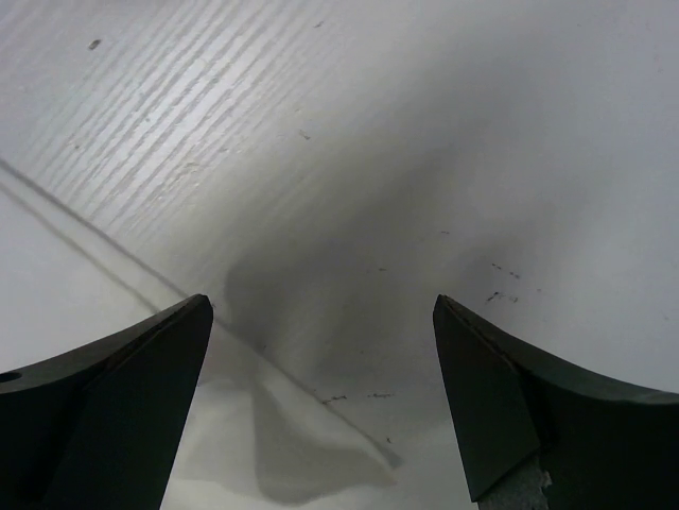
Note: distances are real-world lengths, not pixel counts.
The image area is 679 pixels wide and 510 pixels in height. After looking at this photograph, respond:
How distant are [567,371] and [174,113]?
0.459 feet

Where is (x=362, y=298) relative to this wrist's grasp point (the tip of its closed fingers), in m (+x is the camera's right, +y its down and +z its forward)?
(0.016, -0.002, 0.022)

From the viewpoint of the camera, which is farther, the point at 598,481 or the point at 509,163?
the point at 509,163

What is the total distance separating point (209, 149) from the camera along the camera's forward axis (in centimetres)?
14.8

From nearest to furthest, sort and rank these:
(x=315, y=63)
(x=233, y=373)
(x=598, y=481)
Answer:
(x=598, y=481) < (x=315, y=63) < (x=233, y=373)

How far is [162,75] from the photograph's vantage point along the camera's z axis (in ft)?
0.456

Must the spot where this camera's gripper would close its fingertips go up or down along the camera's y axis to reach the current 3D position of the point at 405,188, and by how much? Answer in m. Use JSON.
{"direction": "up", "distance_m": 0.044}

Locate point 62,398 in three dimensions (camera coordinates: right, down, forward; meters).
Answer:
(-0.047, 0.023, 0.070)

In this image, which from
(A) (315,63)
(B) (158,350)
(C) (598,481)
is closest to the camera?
(C) (598,481)

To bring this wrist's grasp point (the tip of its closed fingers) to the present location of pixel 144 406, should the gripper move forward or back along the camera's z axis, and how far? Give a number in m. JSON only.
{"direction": "back", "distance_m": 0.050}

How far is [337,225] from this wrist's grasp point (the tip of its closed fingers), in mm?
33

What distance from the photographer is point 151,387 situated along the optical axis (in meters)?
0.103

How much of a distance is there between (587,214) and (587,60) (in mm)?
59

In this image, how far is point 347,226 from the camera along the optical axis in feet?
0.530

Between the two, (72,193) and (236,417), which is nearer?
(72,193)

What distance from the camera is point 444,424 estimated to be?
19.6 centimetres

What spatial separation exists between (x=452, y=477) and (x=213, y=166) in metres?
0.184

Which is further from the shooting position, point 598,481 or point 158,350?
point 158,350

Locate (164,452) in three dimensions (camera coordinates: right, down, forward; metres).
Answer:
(-0.047, 0.052, 0.111)

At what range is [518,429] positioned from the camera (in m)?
0.082

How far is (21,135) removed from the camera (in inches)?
5.51

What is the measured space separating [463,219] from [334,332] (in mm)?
70

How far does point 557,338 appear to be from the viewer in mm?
188

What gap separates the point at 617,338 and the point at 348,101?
0.163 meters

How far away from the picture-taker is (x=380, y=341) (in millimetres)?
178

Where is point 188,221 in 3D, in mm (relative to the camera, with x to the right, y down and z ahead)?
(-56, -15, 154)
